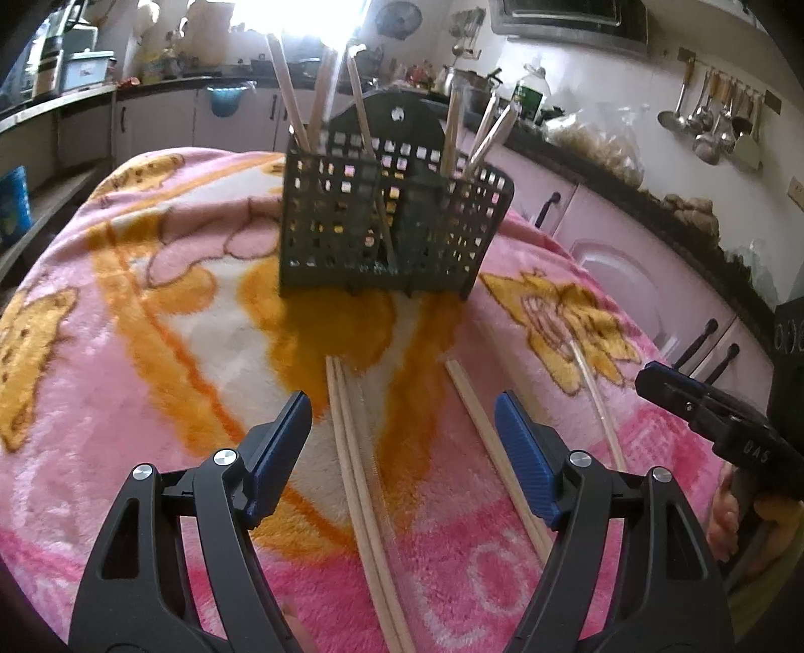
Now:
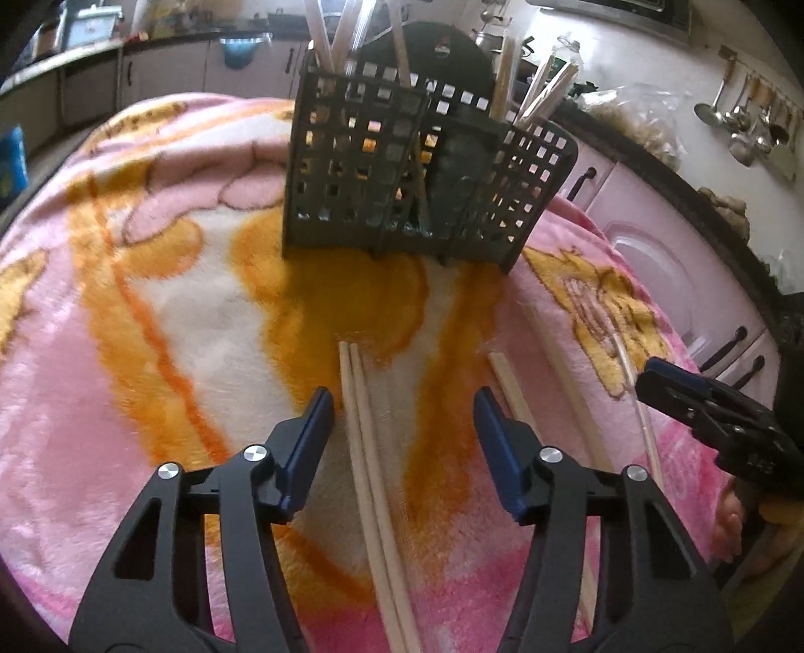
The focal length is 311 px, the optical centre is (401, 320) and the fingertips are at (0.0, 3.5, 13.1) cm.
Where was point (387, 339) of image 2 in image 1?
[363, 354]
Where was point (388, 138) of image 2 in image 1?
[355, 200]
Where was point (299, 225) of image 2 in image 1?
[291, 271]
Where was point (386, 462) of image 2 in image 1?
[362, 443]
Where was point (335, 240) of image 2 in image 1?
[320, 282]
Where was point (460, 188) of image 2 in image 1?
[416, 232]
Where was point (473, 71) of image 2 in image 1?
[424, 130]
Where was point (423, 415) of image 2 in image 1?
[391, 409]
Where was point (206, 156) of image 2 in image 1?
[209, 212]
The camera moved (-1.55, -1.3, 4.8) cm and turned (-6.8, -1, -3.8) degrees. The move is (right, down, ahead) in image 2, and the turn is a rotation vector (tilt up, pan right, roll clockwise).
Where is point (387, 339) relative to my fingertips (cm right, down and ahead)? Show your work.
Match in image 1: (363, 354)
Lens distortion: small
Without the rotation = (363, 354) rotated by (6.8, 1, 3.8) degrees = (368, 315)
Parallax in y = 315 - 339 = -24 px
Pixels from centre = 315 - 320 = -5 px
Depth = (focal length × move down - pixels from centre × move ahead) / parallax = (311 × (-1.3) - (-5) × 4.8) / (-24) = (-404.3 - (-24)) / (-24) = -380.3 / (-24) = 15.8 cm
Right of the camera = (x - centre x) × depth / focal length = (387 - 401) × 15.8 / 311 = -0.7 cm
Down from the camera = (y - centre y) × depth / focal length = (339 - 320) × 15.8 / 311 = 1.0 cm
From the fingertips = (right, down, depth) - fingertips = (-0.7, 1.0, 15.8) - (0.0, 3.5, 13.1) = (-0.7, -2.5, 2.7) cm
Would closing now pinch that exact spot? no
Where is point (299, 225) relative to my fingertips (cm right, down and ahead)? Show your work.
Match in image 1: (291, 271)
Lens distortion: small
Without the rotation = (291, 271) rotated by (6.8, 1, 3.8) degrees = (299, 225)
Parallax in x = 299 - 299 = 0 px, too small to triangulate
Depth ≈ 16.8 cm
Right of the camera ≈ -6.0 cm
Down from the camera ≈ -5.5 cm
From the fingertips = (right, down, depth) - fingertips = (-6.0, -5.5, 16.8) - (0.0, 3.5, 13.1) = (-6.0, -9.0, 3.7) cm
Would closing now pinch that exact spot? no
